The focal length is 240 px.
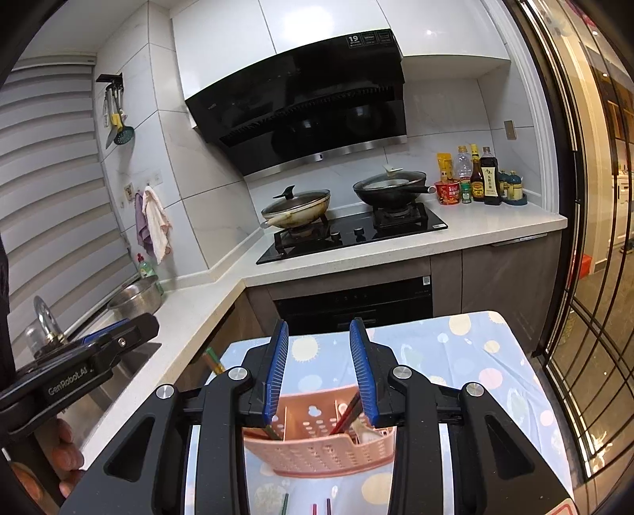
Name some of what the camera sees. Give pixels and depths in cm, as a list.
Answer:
- caddy (317, 452): 21.8 cm
- black range hood (309, 103): 85.4 cm
- white spoon (367, 434): 23.7 cm

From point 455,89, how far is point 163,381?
1.73m

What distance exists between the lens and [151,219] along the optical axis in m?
0.81

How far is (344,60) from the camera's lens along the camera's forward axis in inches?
26.67

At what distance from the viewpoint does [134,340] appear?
0.401 ft

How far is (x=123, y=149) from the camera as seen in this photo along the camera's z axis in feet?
2.42

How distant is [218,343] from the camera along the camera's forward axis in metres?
0.70

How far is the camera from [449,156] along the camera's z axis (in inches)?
41.78

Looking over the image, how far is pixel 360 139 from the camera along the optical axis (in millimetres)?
1085

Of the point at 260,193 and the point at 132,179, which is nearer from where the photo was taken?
the point at 132,179

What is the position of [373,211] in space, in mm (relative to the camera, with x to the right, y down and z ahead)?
(258, -256, 1115)

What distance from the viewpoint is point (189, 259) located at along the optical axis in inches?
36.12

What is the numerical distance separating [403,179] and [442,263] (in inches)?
14.74

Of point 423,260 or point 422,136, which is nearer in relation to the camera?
point 423,260

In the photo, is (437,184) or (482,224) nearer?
(482,224)

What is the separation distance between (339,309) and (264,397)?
33.67 inches

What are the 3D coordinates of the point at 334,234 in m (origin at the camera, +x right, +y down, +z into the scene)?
(0.061, -0.123, 0.938)

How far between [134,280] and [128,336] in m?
1.16
